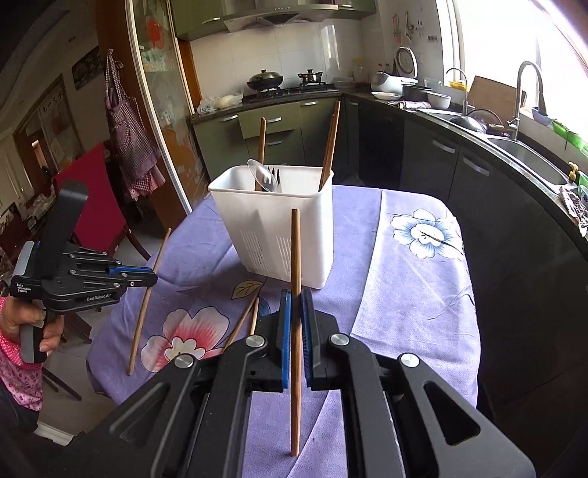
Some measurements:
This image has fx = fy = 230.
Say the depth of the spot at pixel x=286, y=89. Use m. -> 1.778
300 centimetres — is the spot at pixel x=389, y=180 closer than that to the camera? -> Yes
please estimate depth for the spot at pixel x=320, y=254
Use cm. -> 26.8
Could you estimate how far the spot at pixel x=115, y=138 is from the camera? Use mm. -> 924
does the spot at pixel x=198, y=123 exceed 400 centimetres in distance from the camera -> No
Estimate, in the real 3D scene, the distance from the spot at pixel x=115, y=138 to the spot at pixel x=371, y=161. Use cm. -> 172.1
